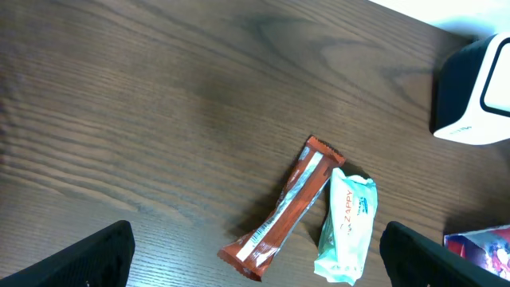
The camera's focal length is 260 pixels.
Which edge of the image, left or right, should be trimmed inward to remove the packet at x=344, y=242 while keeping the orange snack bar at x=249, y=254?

right

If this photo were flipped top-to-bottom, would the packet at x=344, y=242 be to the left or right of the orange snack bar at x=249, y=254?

right

